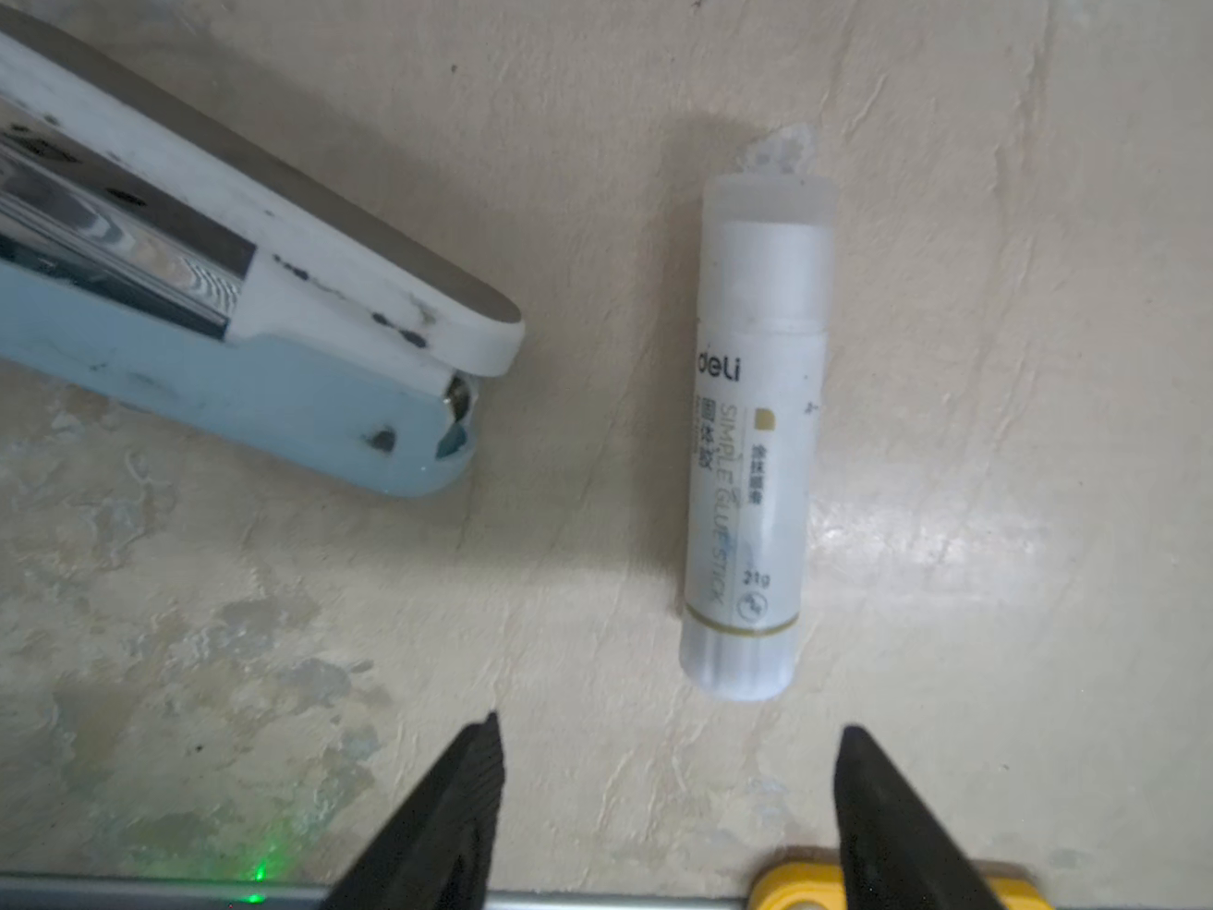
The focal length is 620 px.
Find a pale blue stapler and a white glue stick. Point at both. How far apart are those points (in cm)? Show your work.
Pale blue stapler: pixel (177, 285), depth ≈ 10.5 cm
White glue stick: pixel (752, 440), depth ≈ 11.6 cm
Difference across the image ≈ 10.1 cm
Depth difference = 11.6 − 10.5 = 1.1 cm
Total distance = √(difference across the image² + depth difference²) = √(10.1² + 1.1²) = 10.2 cm
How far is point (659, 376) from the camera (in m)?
0.137
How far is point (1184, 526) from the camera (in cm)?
15.0
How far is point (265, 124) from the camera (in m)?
0.123
